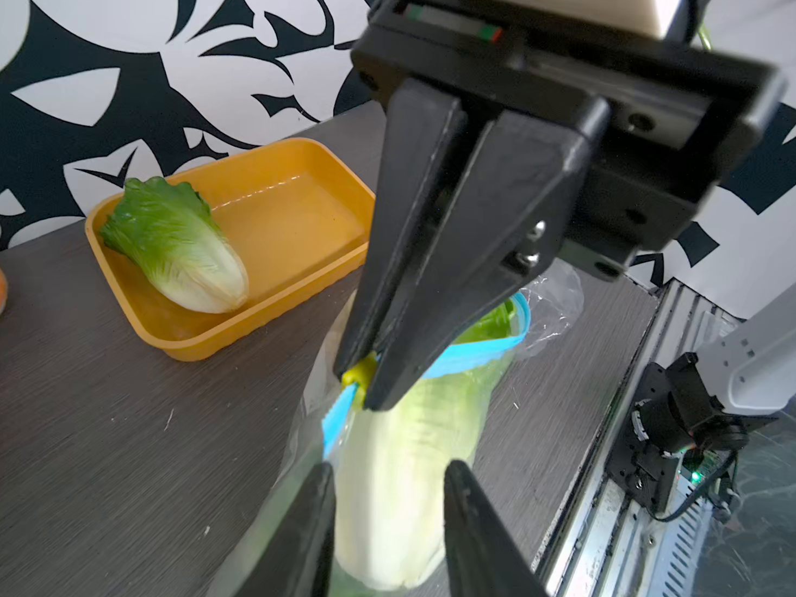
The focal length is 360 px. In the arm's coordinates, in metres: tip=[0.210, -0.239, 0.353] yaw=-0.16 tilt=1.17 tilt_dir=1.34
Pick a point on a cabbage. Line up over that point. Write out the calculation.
Cabbage: at (161, 228)
Where the gripper would land: (330, 569)
Gap right in the image: about -0.223 m
Gap up in the image: about 0.284 m
Image right, in the arm's axes = (cos(yaw), sin(yaw)) = (cos(-0.16), sin(-0.16)) = (0.987, -0.159)
Image up, in the arm's axes = (-sin(yaw), cos(yaw)) = (0.159, 0.987)
Move = gap right * image right + gap up * image up = -0.223 * (0.987, -0.159) + 0.284 * (0.159, 0.987) = (-0.175, 0.316) m
Goal = tip + move = (0.210, -0.239) + (-0.175, 0.316) = (0.035, 0.077) m
Distance to move = sqrt((-0.175)^2 + 0.316^2) = 0.361 m
Lined up to begin with (within 0.02 m)? 0.361 >= 0.02, so no
